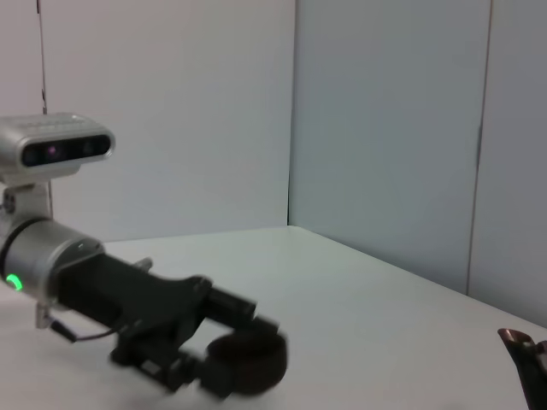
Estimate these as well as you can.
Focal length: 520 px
camera range to point (214, 114) (inches)	33.6
nearer the camera, point (221, 383) or point (472, 136)	point (221, 383)
distance camera to point (120, 31) (inches)	29.9
point (80, 332) minus point (61, 395) depth (inches)	4.2
true distance point (143, 15) to point (214, 114) (inches)	7.1
